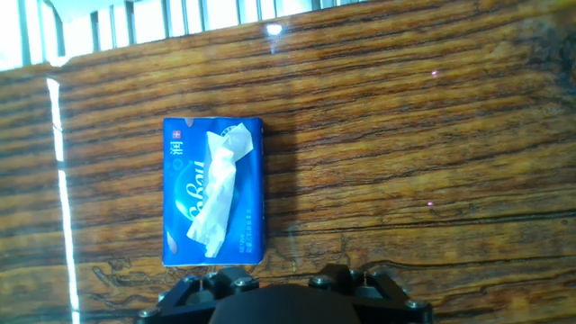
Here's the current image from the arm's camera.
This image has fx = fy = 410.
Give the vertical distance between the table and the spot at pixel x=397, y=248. 0.0 inches
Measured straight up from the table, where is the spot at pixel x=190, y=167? 2.0 inches
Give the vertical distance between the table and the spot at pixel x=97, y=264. 0.0 inches
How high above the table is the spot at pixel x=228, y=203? 2.0 inches
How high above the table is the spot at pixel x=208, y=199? 2.2 inches
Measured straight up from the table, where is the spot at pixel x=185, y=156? 2.0 inches
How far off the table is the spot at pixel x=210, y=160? 2.0 inches
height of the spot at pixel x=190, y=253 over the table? 1.8 inches
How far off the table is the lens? 16.7 inches
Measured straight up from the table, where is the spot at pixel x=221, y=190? 2.2 inches
